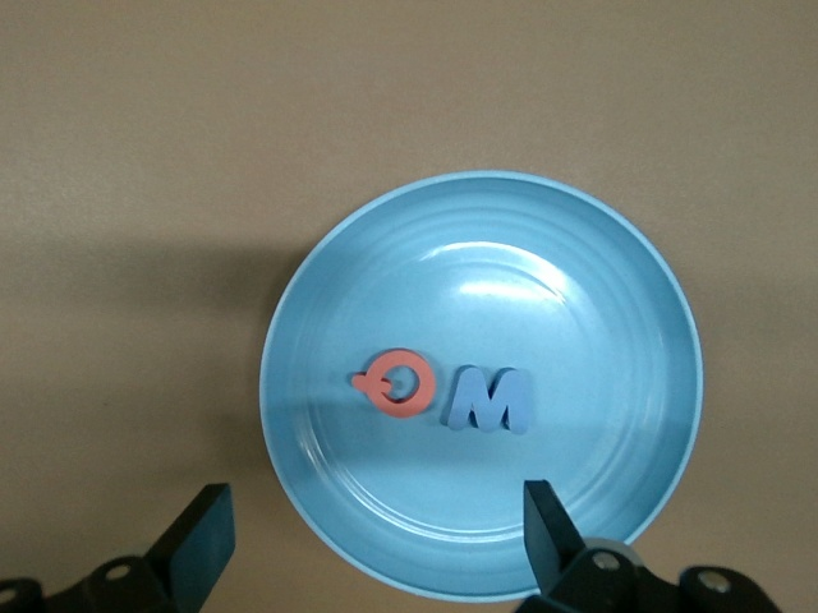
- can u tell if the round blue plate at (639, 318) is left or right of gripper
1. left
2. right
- 2. right
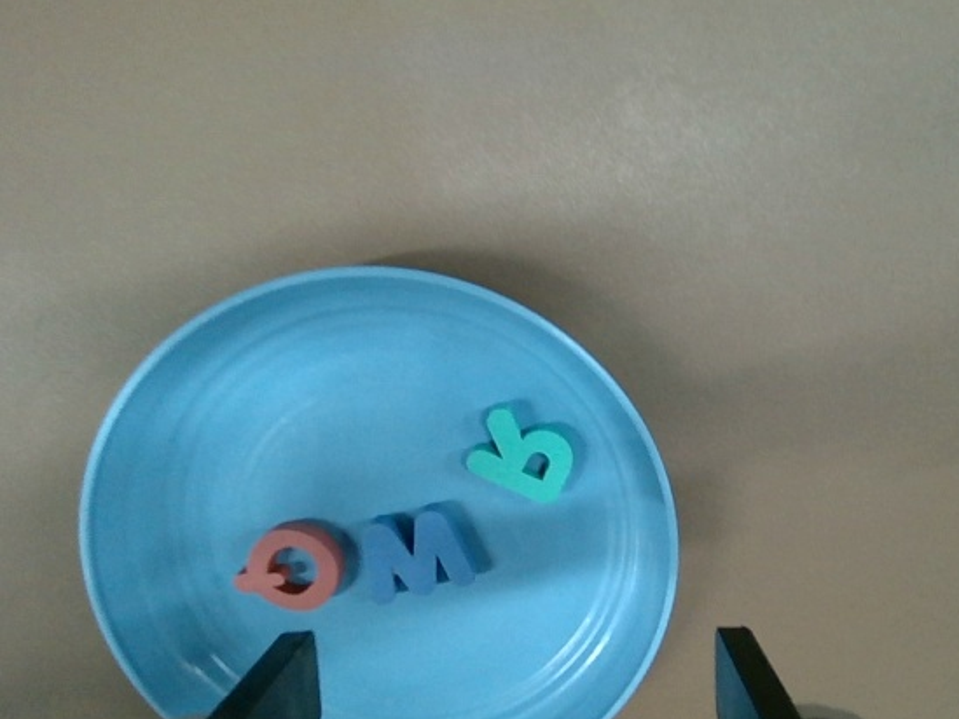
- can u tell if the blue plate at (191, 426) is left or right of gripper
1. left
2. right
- 1. left
